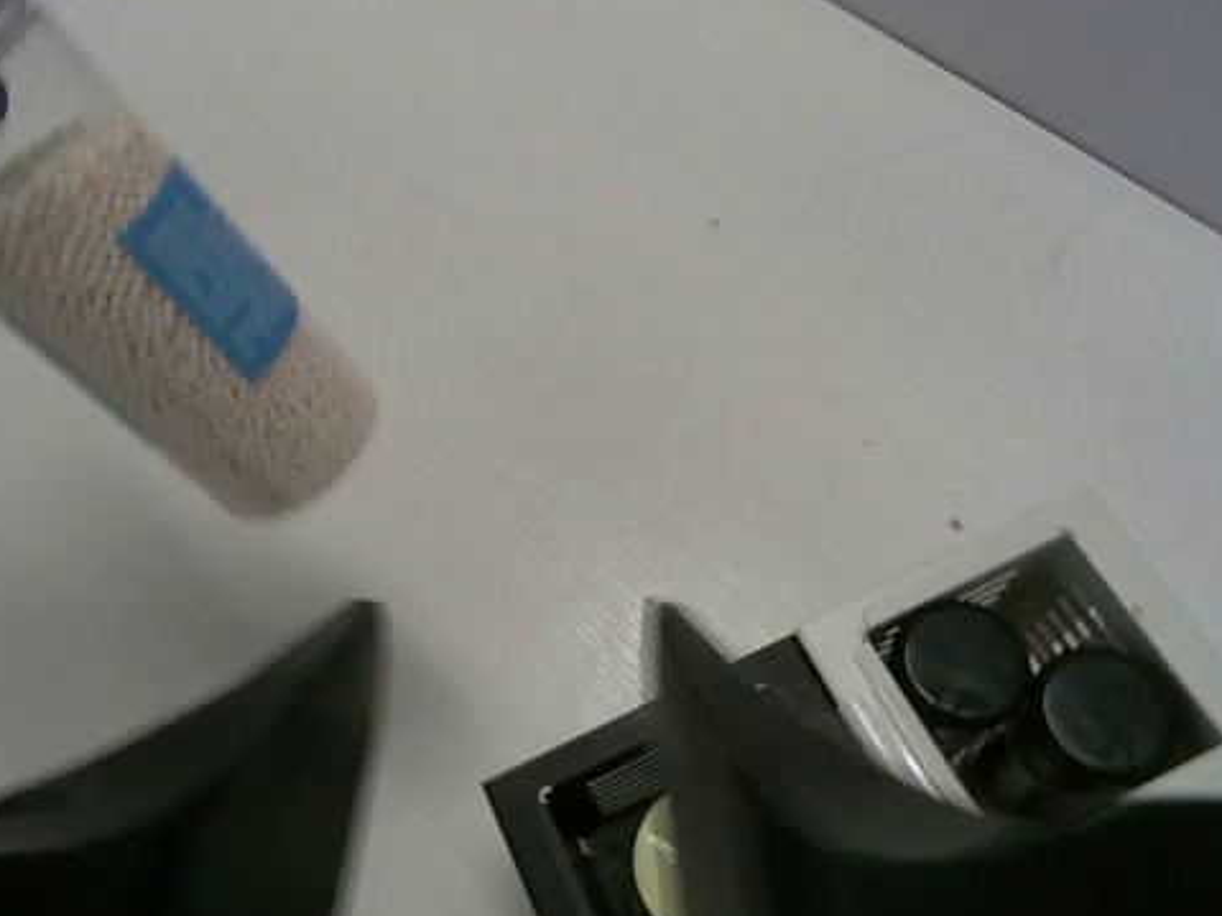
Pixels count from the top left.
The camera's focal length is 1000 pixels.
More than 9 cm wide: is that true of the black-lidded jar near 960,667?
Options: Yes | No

No

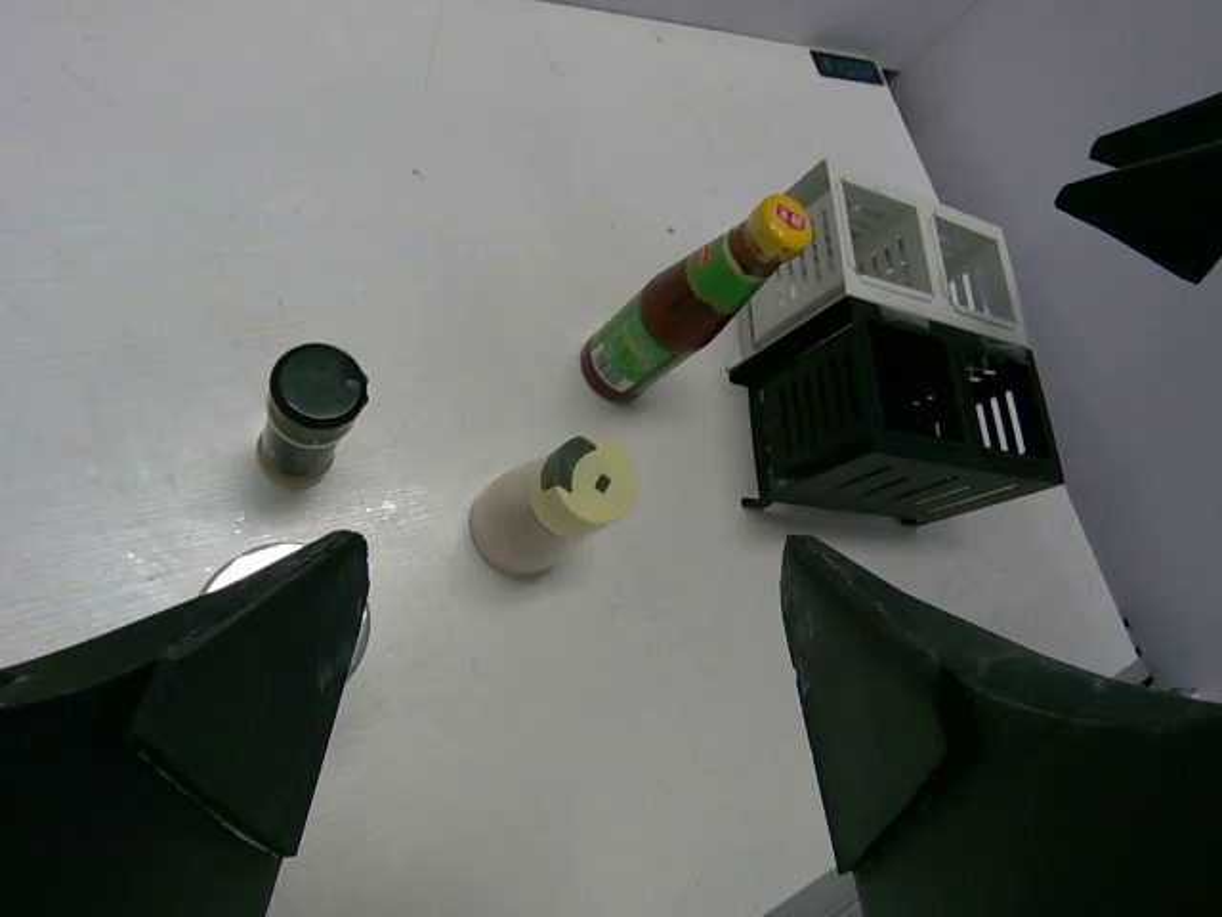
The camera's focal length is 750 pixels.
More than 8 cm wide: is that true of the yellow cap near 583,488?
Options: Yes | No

No

